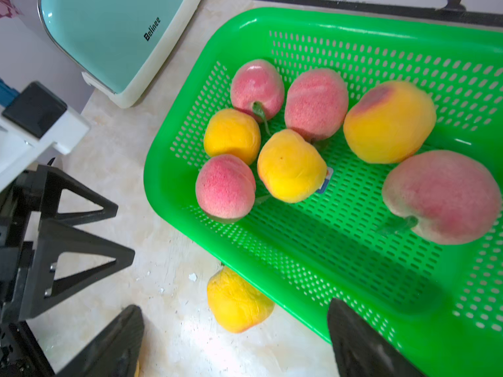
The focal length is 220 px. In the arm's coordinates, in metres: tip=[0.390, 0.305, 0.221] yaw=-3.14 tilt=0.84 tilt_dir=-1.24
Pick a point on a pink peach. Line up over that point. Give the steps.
Pink peach: at (442, 189)
Where the gripper would land: (278, 294)
Gap right in the image ≈ 0.138 m
Gap up in the image ≈ 0.080 m
Image right, in the arm's axes = (cos(yaw), sin(yaw)) = (cos(-3.14), sin(-3.14)) = (-1.000, -0.002)
Image up, in the arm's axes = (-sin(yaw), cos(yaw)) = (0.002, -1.000)
Move = gap right * image right + gap up * image up = 0.138 * (-1.000, -0.002) + 0.080 * (0.002, -1.000) = (-0.138, -0.080) m
Goal = tip + move = (0.390, 0.305) + (-0.138, -0.080) = (0.252, 0.225) m
Distance to move = sqrt((-0.138)^2 + (-0.080)^2) = 0.160 m
Lined up before moving (within 0.02 m)? 0.160 >= 0.02, so no
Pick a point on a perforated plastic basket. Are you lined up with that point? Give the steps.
Perforated plastic basket: at (461, 305)
Where the gripper would land: (278, 294)
Gap right in the image ≈ 0.156 m
Gap up in the image ≈ -0.008 m
Image right, in the arm's axes = (cos(yaw), sin(yaw)) = (cos(-3.14), sin(-3.14)) = (-1.000, -0.002)
Image up, in the arm's axes = (-sin(yaw), cos(yaw)) = (0.002, -1.000)
Move = gap right * image right + gap up * image up = 0.156 * (-1.000, -0.002) + (-0.008) * (0.002, -1.000) = (-0.156, 0.008) m
Goal = tip + move = (0.390, 0.305) + (-0.156, 0.008) = (0.234, 0.313) m
Distance to move = sqrt((-0.156)^2 + 0.008^2) = 0.156 m
Lined up (within 0.02 m)? 0.156 >= 0.02, so no
